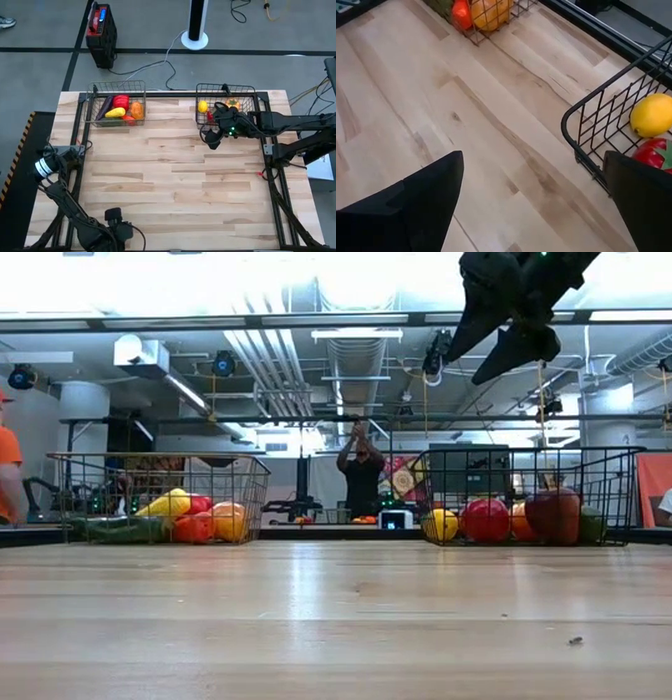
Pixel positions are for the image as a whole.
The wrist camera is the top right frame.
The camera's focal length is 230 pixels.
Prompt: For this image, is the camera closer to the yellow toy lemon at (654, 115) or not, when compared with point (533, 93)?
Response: Yep.

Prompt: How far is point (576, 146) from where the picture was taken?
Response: The camera is 19.1 cm from point (576, 146).

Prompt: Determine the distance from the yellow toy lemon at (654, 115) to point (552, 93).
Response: Estimated: 14.7 cm.

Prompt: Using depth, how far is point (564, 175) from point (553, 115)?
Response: Estimated: 9.3 cm.

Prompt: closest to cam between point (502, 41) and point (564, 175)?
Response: Closer: point (564, 175)

